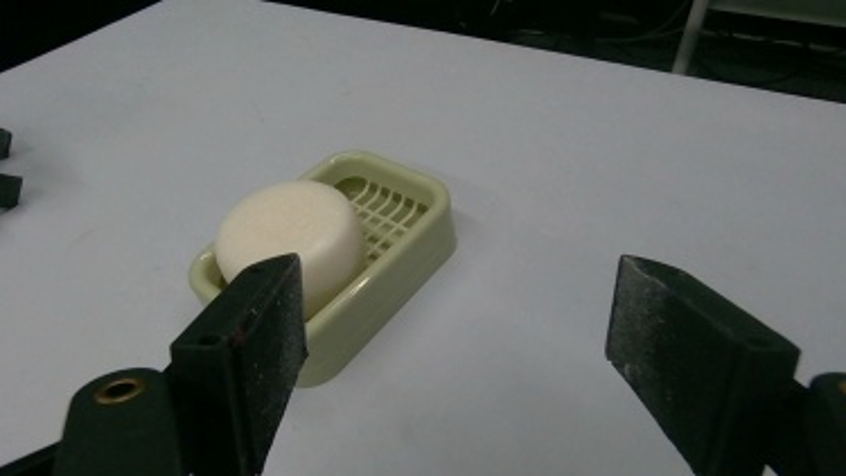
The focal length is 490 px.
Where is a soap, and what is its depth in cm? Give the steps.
Pixel: (289, 238)
Endpoints: (232, 211), (357, 270)
Size in the image = √((357 - 232)² + (270 - 211)²) = 138 px
Actual size ≈ 6.5 cm
Distance from the camera = focal length × actual size / size in the image = 490 × 6.5 / 138 = 23.1 cm
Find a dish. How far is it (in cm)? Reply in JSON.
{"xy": [413, 240], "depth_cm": 23.0}
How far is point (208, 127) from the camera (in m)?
0.383
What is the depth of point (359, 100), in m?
0.384
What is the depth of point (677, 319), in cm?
8.1
